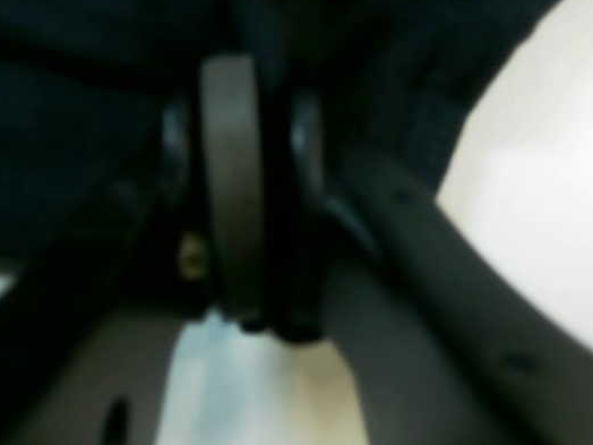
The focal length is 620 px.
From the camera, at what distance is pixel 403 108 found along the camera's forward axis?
12.2cm

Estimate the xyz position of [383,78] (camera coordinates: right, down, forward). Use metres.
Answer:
(0.017, -0.028, 0.120)

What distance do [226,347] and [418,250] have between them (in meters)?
0.081

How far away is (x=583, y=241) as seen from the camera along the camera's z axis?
15.0cm

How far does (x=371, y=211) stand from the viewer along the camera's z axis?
0.262 feet

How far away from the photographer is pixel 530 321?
0.214 feet

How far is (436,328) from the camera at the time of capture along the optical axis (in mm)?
64

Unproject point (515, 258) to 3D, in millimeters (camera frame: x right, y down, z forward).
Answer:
(50, 8, 148)

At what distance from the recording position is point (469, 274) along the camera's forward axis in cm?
7.1

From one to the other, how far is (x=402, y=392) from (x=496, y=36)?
0.260ft

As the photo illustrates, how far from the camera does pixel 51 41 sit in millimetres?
126

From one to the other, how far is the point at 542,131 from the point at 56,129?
11.0cm

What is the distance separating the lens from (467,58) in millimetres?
123

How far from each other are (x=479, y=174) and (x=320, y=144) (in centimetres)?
6.5

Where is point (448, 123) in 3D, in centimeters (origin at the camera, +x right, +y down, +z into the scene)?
(3.0, -2.0, 12.5)

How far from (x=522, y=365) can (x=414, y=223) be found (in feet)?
0.077

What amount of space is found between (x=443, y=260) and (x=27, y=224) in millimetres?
94

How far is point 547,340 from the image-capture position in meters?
0.063
